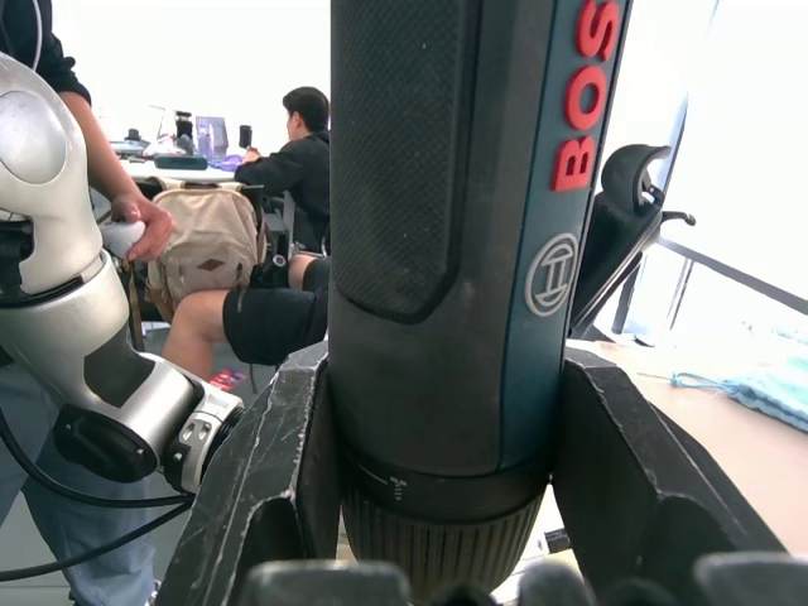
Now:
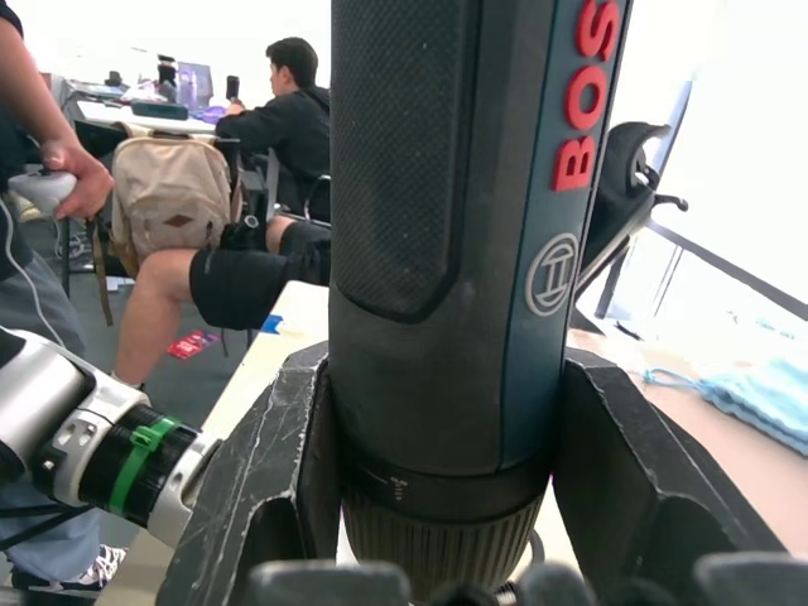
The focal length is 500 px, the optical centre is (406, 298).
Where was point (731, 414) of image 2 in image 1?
[756, 409]
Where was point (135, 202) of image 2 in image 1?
[171, 249]
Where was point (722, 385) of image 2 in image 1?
[745, 383]
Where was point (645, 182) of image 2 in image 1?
[652, 200]
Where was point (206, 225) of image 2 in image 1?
[236, 267]
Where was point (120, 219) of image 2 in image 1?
[156, 266]
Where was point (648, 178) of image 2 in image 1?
[653, 196]
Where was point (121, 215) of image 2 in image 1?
[157, 262]
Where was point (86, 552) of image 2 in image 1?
[142, 587]
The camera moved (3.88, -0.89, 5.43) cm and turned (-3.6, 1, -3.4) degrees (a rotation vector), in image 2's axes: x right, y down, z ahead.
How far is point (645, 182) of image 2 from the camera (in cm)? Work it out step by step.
Match in image 1: (652, 200)
Lens distortion: small
Corrected for the turn = (652, 200) rotated by (3.6, -1, 3.4) degrees = (651, 183)
Disparity in x = 651 - 645 = 6 px, too small to triangulate
Depth ≈ 111.6 cm
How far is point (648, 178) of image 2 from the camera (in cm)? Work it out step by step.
Match in image 1: (653, 196)
Lens distortion: small
Corrected for the turn = (653, 196) rotated by (3.6, -1, 3.4) degrees = (652, 179)
Disparity in x = 652 - 648 = 4 px, too small to triangulate
Depth ≈ 112.8 cm
